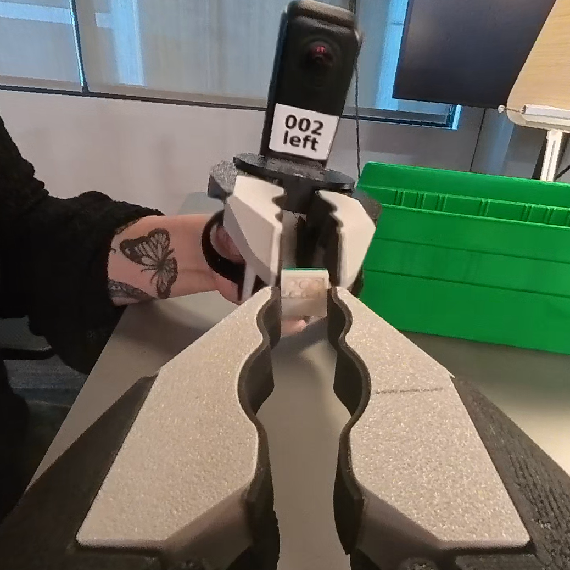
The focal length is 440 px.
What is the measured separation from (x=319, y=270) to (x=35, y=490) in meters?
0.102

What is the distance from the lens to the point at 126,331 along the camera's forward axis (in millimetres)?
337

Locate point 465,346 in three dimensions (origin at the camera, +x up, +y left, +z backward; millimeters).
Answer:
(-51, -145, -341)

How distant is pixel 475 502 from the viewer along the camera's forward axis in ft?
0.211

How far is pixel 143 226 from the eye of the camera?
0.355 metres

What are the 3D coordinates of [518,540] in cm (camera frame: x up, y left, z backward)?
(-3.7, -3.4, -5.8)

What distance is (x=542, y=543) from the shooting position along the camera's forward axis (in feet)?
0.190

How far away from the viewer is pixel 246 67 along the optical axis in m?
2.762

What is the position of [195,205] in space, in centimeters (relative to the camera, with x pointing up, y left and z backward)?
(11.7, 13.4, -70.6)

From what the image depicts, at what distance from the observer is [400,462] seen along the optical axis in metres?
0.072

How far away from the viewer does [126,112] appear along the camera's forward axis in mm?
2772

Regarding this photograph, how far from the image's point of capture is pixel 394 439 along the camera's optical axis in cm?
7.7

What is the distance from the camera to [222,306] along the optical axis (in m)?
0.390
